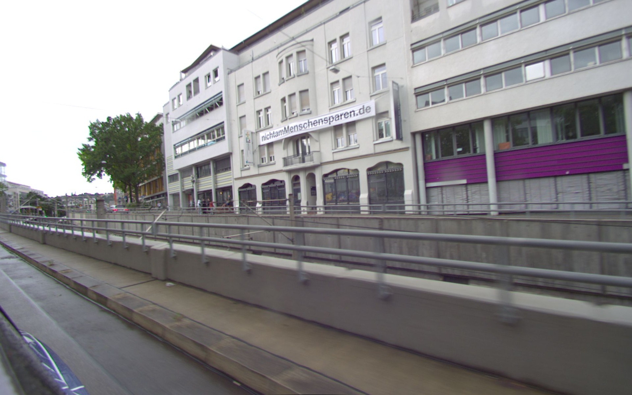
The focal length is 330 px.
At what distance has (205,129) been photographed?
39.6 metres

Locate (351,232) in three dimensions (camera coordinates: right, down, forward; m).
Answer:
(1.59, 1.39, 12.84)

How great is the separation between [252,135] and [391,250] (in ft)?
83.0

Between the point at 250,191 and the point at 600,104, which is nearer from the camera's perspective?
the point at 600,104

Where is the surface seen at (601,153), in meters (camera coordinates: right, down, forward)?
(15.12, -2.16, 17.12)

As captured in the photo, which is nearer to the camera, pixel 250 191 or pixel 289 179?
pixel 289 179

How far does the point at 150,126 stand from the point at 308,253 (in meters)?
74.7

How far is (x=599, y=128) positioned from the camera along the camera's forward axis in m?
20.8

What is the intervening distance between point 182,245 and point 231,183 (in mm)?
16355

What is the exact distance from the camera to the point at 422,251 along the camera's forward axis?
35.8ft

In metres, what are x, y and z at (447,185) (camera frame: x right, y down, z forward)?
(9.20, -0.73, 22.19)

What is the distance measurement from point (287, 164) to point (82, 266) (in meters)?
23.8

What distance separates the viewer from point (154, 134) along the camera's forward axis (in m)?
60.6

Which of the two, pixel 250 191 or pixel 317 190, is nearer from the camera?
pixel 317 190

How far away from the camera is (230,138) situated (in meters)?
36.4

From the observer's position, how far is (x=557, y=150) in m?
18.3

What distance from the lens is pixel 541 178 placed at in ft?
62.0

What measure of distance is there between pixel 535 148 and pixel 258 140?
23572 millimetres

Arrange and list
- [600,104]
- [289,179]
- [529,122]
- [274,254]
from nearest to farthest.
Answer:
[274,254], [600,104], [529,122], [289,179]

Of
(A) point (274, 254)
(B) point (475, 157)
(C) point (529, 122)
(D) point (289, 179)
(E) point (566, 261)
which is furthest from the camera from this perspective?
(D) point (289, 179)

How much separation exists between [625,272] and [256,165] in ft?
96.4

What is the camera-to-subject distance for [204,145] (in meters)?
40.2

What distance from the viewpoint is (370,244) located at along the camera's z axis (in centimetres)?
1225
